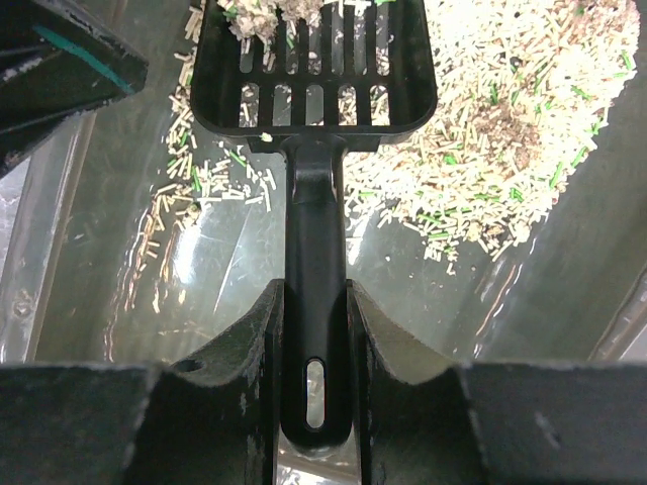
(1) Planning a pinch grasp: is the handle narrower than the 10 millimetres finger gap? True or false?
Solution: false
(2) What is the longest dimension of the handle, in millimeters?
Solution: 107 millimetres
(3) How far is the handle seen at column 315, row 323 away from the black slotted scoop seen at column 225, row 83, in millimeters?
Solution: 124 millimetres
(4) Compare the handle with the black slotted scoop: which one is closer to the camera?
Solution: the handle
